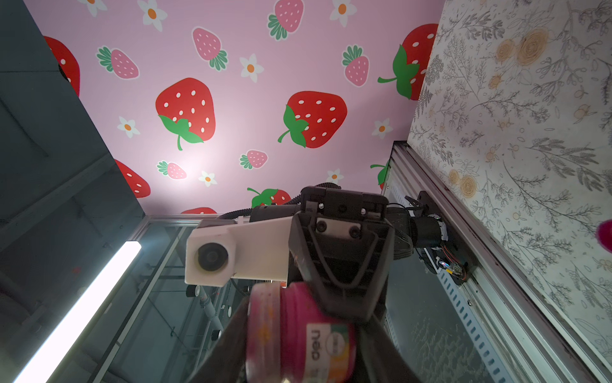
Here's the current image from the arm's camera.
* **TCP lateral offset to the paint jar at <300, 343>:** 0.1 cm left
